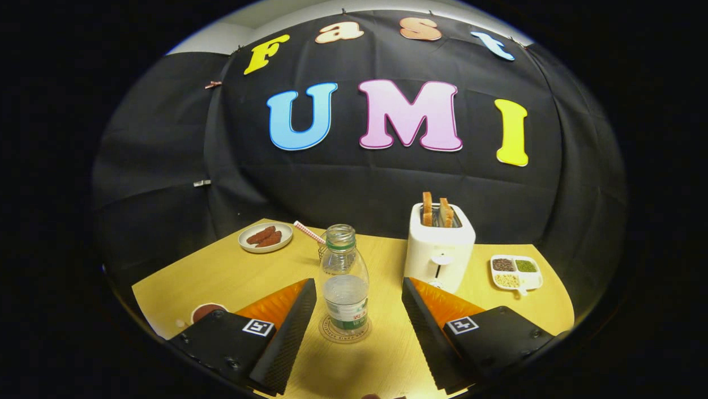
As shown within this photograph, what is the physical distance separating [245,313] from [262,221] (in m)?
0.80

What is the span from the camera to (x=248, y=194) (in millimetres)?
873

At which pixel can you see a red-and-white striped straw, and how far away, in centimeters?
[308,232], 37.7 centimeters

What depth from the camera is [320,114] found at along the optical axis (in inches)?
24.52

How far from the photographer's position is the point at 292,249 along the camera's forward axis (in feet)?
1.79

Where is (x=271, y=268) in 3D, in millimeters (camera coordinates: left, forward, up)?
(227, 437, -213)

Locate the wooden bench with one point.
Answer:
(236, 273)

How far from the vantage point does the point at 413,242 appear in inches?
11.95

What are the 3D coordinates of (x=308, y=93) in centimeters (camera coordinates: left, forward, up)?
(18.5, 61.4, 48.9)

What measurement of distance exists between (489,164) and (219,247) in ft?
3.31

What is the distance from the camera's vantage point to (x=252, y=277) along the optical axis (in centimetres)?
39.1

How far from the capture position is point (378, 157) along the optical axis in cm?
59.8

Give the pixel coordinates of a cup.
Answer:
(207, 312)

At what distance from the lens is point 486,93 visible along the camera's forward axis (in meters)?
0.42

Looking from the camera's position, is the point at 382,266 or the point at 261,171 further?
the point at 261,171

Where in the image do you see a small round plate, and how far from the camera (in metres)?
(265, 238), 0.584 metres

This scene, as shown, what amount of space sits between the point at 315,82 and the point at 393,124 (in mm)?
390

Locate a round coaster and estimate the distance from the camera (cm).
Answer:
[346, 339], 19.7 cm

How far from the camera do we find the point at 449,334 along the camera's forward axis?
56 millimetres

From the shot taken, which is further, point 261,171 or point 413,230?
point 261,171

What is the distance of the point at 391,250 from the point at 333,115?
557mm

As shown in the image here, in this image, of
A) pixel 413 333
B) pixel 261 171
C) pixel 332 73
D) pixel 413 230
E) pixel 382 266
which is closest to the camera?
pixel 413 333

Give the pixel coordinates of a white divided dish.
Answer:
(516, 272)
